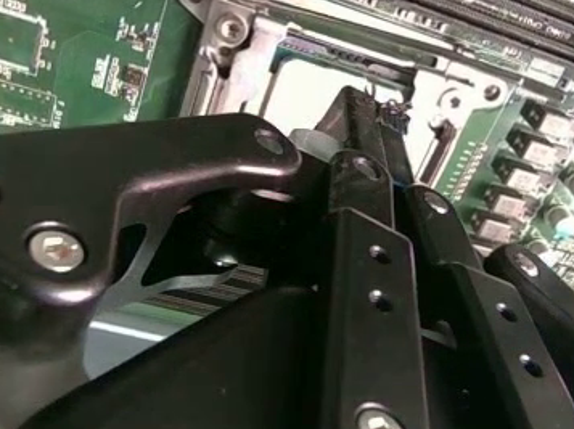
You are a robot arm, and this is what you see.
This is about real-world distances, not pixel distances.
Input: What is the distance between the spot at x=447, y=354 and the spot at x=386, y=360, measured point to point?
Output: About 0.019m, straight-line.
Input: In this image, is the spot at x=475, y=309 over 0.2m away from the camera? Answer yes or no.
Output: no
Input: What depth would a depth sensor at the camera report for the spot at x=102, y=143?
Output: I'd estimate 0.092m.
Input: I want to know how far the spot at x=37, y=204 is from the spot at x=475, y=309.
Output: 0.060m or so.
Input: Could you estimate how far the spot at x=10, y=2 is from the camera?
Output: 0.173m or so.
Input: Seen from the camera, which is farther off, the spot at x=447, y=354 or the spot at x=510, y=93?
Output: It's the spot at x=510, y=93.
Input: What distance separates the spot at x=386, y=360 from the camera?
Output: I'd say 0.076m.
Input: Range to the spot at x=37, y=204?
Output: Somewhere near 0.077m.
